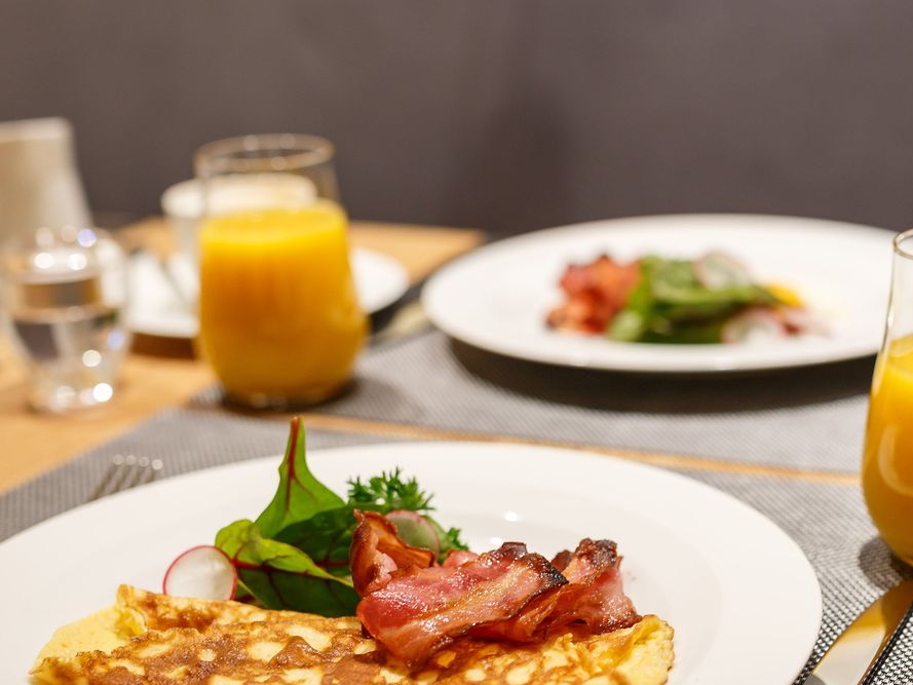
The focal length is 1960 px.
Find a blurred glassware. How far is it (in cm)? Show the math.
Pixel: (275, 273)
Edges: (259, 137), (291, 405)
Span in the image = √((291 − 259)² + (405 − 137)²) = 270 px
Actual span ≈ 12.0 cm
Depth = focal length × actual span / span in the image = 1960 × 12.0 / 270 = 87.1 cm
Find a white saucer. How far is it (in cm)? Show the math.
Pixel: (181, 314)
Edges: (127, 301), (409, 277)
Span in the image = √((409 − 127)² + (301 − 277)²) = 283 px
Actual span ≈ 14.9 cm
Depth = focal length × actual span / span in the image = 1960 × 14.9 / 283 = 103.2 cm
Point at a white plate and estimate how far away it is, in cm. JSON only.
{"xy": [764, 245], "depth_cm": 106.9}
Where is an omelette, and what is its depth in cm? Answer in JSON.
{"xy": [342, 669], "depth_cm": 62.4}
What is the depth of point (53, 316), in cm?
87.4
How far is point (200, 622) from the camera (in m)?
0.649
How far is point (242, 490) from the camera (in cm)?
73.2
